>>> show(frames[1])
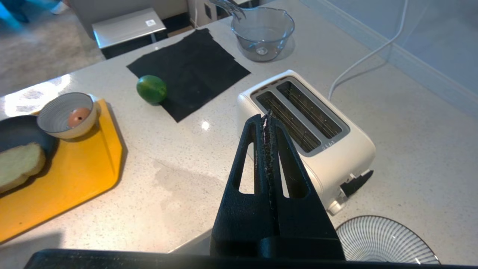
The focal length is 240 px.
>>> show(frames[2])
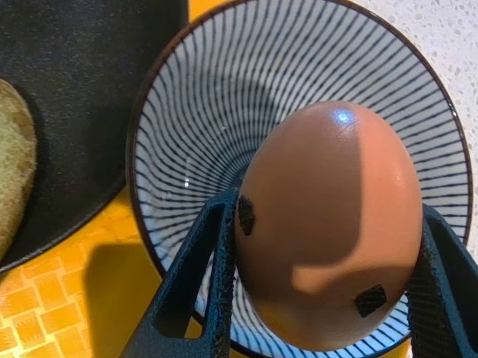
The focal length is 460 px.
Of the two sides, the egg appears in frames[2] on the right.
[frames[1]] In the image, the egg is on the left.
